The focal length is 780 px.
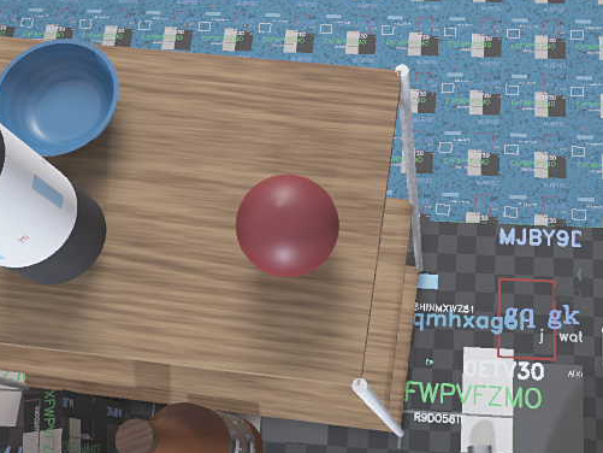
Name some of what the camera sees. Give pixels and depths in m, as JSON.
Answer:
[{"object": "ball", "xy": [287, 225], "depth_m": 0.409}, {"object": "bottle", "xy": [193, 446], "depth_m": 0.706}]

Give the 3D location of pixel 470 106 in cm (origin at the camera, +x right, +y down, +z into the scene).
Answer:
(40.9, -29.2, 188.1)

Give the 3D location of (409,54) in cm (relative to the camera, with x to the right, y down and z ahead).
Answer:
(27.1, -43.0, 195.0)

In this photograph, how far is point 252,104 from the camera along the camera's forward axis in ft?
1.629

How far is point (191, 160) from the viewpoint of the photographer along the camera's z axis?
0.491 meters

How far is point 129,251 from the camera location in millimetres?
480

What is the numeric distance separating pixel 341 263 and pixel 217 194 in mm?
88

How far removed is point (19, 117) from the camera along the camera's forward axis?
0.508 m

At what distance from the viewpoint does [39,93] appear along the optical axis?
1.695ft

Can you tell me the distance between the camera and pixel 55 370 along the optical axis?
720mm

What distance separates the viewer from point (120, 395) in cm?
95.2

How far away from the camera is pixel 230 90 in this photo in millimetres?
502
